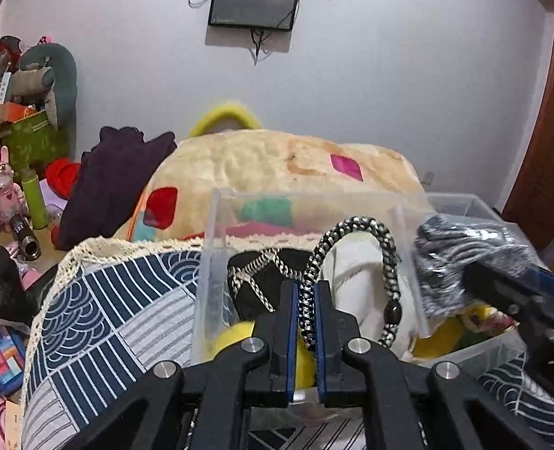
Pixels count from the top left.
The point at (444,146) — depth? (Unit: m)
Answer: 1.54
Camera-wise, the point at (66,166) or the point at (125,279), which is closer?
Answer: point at (125,279)
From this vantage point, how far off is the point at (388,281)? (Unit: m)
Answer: 0.12
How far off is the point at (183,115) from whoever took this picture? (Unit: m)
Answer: 1.33
